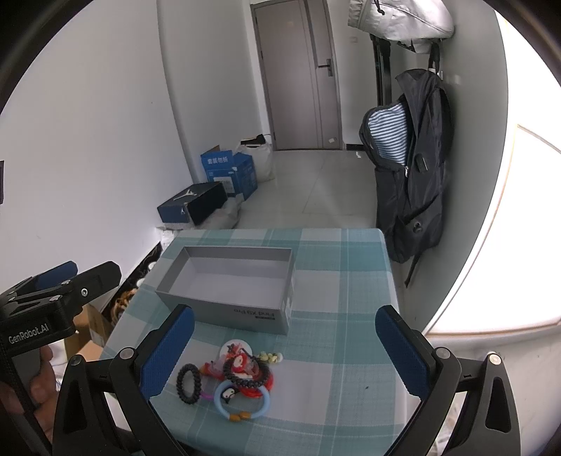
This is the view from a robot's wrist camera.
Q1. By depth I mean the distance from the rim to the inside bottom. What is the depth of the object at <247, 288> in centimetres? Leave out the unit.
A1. 6

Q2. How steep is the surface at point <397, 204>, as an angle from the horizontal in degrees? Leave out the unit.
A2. 78

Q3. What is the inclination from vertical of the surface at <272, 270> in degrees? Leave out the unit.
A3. 2

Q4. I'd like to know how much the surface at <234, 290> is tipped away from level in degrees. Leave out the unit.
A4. 1

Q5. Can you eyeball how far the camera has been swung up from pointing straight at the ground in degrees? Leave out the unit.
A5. 55

